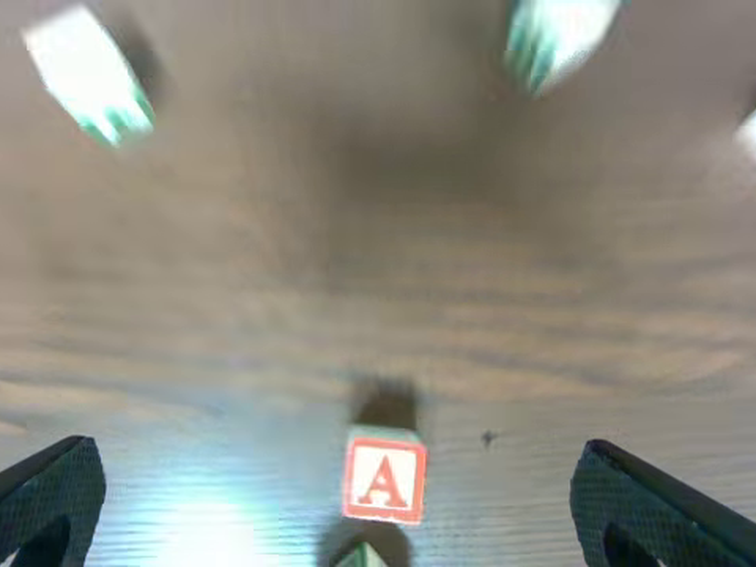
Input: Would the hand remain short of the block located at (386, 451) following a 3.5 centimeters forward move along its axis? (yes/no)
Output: Yes
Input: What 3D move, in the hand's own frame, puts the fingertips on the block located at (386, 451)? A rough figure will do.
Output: 2 centimeters to the right, 8 centimeters down, 8 centimeters forward
